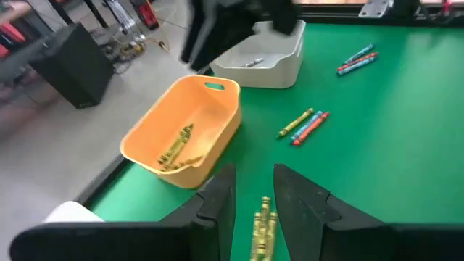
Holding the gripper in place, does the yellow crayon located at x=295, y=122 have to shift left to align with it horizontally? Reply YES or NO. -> YES
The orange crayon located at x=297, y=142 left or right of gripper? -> right
